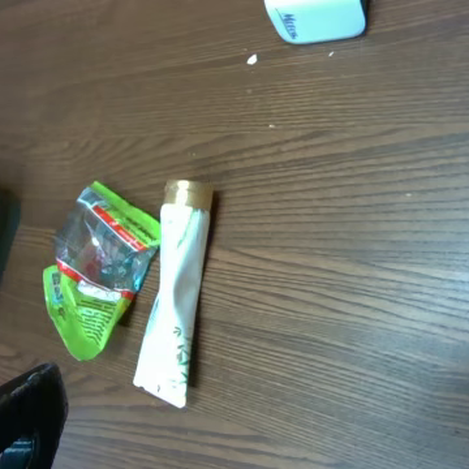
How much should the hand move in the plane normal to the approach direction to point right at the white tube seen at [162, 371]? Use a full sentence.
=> The sideways and vertical offset from the gripper's axis to the white tube seen at [162, 371] is 102mm left and 216mm down.
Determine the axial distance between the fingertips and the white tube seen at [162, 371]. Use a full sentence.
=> The approach-axis offset between the TCP and the white tube is 238mm.
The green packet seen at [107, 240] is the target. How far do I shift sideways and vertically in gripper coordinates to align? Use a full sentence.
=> Aligning the claw with the green packet seen at [107, 240] in the gripper's own frame takes 176mm left and 127mm down.
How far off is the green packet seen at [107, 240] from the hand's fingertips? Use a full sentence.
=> The separation between the fingertips and the green packet seen at [107, 240] measures 405mm.
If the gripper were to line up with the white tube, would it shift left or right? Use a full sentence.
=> To line up with the white tube, the gripper must shift left.
